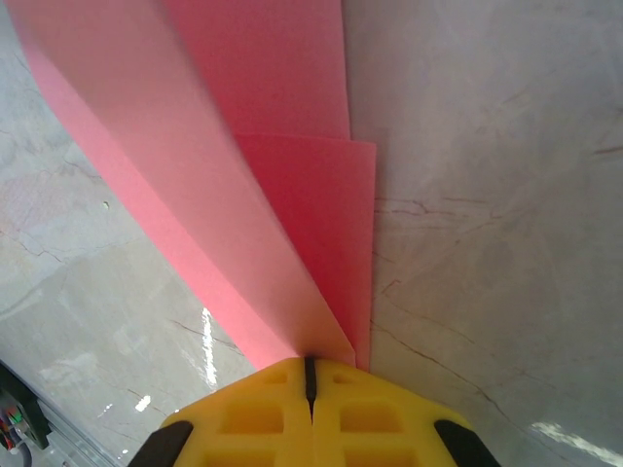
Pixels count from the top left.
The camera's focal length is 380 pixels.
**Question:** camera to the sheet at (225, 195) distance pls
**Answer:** approximately 8.2 cm

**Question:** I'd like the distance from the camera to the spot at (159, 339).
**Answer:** approximately 13.3 cm

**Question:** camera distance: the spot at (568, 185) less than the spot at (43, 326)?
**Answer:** yes

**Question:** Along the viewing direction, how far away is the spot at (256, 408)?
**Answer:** approximately 7.0 cm

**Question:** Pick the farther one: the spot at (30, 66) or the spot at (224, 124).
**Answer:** the spot at (30, 66)

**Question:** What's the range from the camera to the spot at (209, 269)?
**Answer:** approximately 9.7 cm

